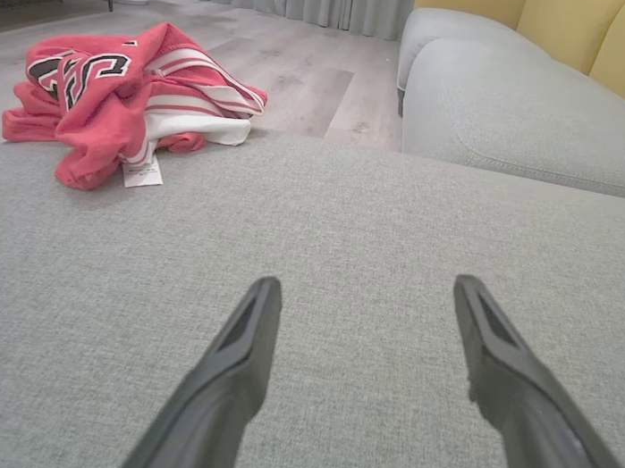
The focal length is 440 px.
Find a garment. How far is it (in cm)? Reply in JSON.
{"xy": [112, 94], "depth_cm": 30.4}
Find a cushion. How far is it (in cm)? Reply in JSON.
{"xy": [513, 116], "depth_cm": 73.0}
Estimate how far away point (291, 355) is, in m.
0.21
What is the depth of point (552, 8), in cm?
204.3
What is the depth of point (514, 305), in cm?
26.0
